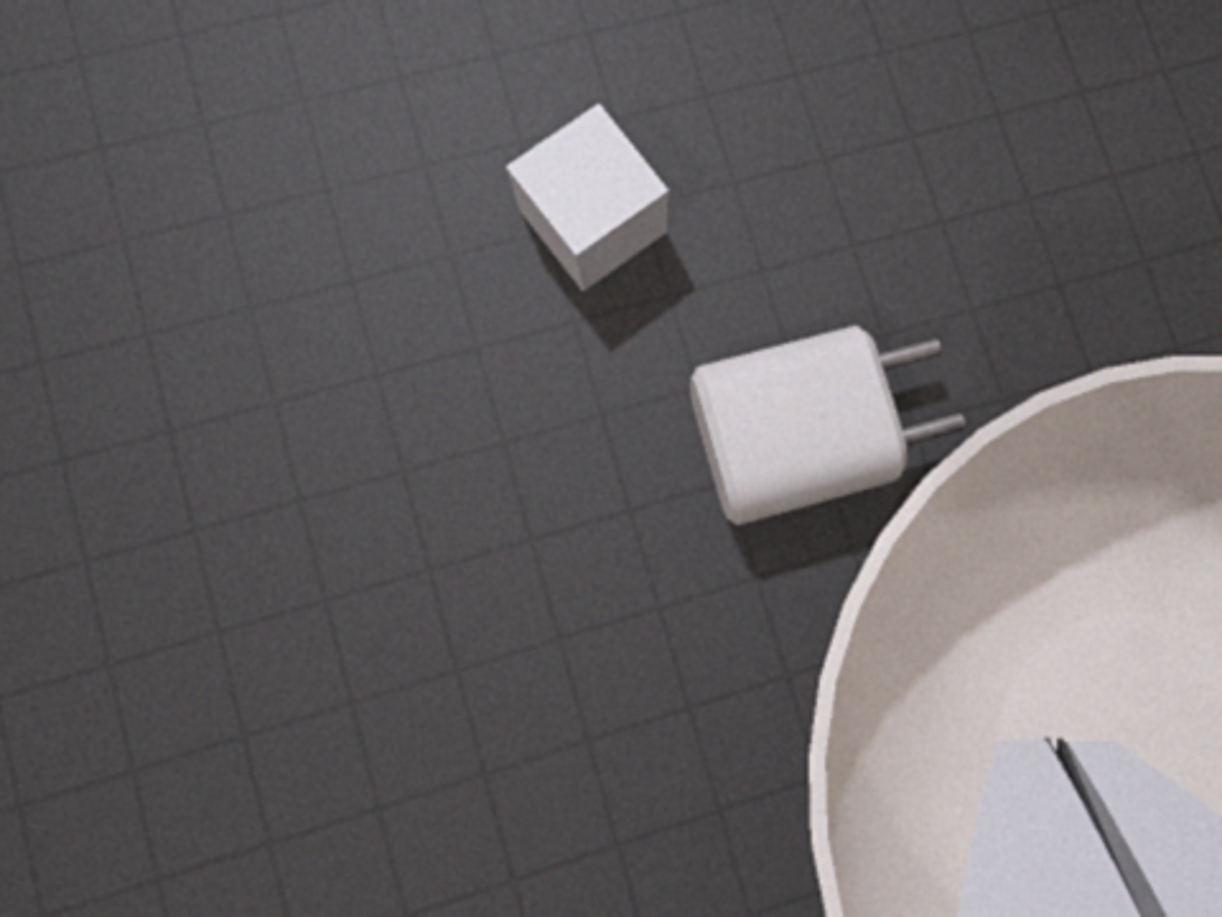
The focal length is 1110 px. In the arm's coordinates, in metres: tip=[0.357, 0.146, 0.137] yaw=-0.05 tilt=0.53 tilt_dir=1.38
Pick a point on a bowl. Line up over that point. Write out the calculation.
Bowl: pixel (1213, 643)
Spot straight below the gripper: (852, 705)
Error right in the picture ~ 0.095 m
Error up in the picture ~ 0.014 m
Picture right, in the arm's axes = (cos(yaw), sin(yaw)) = (cos(-0.05), sin(-0.05)) = (0.999, -0.050)
Picture up, in the arm's axes = (-sin(yaw), cos(yaw)) = (0.050, 0.999)
Move = error right * picture right + error up * picture up = 0.095 * (0.999, -0.050) + 0.014 * (0.050, 0.999) = (0.096, 0.009) m
New position = tip + move = (0.357, 0.146) + (0.096, 0.009) = (0.453, 0.155) m
Distance to move = sqrt(0.096**2 + 0.009**2) = 0.096 m
Lined up to begin with (within 0.02 m)? 0.096 >= 0.02, so no
